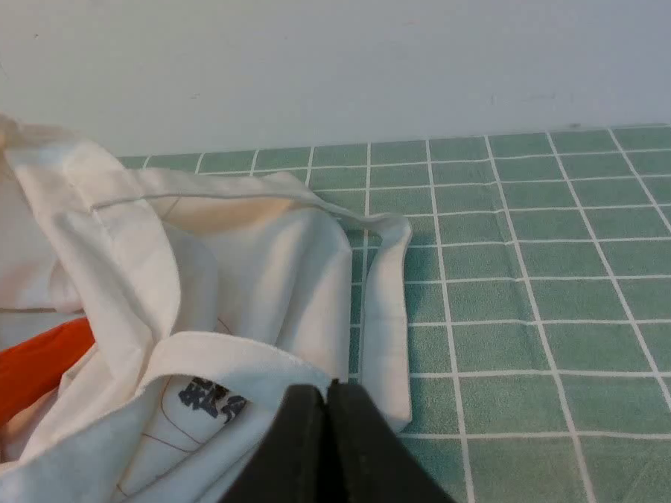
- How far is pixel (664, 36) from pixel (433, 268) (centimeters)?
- Around 26.6 centimeters.
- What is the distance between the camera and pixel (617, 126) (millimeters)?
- Around 592 millimeters.
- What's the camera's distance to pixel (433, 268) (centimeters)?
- Around 45.4 centimeters.
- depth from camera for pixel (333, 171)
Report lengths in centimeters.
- Around 55.9 centimeters.
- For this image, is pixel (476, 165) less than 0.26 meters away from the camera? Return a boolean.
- False
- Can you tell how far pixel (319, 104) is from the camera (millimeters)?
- Around 576 millimeters.
